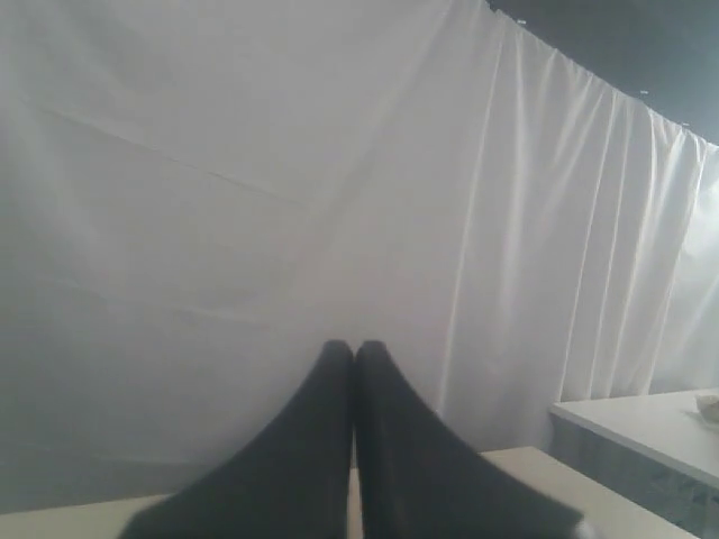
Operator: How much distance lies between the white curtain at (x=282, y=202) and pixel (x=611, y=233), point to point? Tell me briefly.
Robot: From the white curtain at (x=282, y=202) to pixel (x=611, y=233) it is 102.6 centimeters.
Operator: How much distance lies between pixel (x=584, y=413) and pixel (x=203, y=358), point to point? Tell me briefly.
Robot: From pixel (x=584, y=413) to pixel (x=203, y=358) it is 101.5 centimeters.
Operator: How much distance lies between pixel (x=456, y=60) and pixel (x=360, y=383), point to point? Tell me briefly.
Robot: From pixel (x=456, y=60) to pixel (x=360, y=383) it is 111.5 centimeters.
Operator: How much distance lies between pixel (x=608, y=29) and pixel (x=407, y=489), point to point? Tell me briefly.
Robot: From pixel (x=608, y=29) to pixel (x=407, y=489) it is 172.2 centimeters.
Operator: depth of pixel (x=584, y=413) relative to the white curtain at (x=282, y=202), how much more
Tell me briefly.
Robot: The range offset of pixel (x=584, y=413) beyond the white curtain at (x=282, y=202) is 50.6 centimeters.
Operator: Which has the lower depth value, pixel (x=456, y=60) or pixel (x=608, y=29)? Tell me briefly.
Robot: Of pixel (x=456, y=60) and pixel (x=608, y=29), the one in front from the camera's view is pixel (x=456, y=60).
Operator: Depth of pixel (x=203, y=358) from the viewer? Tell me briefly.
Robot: The estimated depth of pixel (x=203, y=358) from the camera is 87.2 centimeters.
